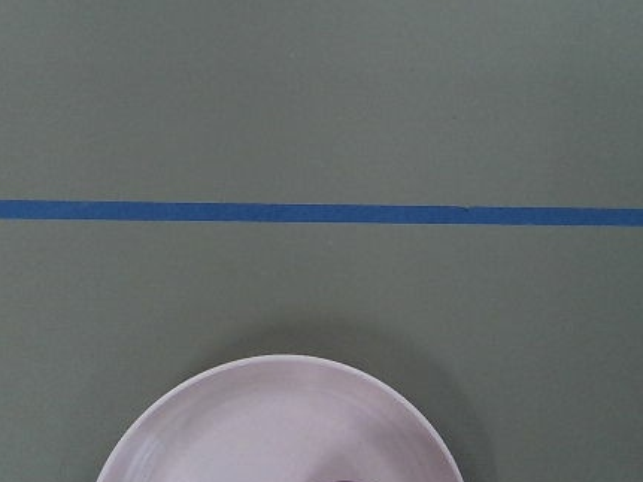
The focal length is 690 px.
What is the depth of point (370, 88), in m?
0.390
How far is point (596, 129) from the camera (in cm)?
39.8
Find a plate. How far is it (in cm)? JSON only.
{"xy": [197, 481], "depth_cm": 37.0}
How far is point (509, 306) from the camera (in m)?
0.391
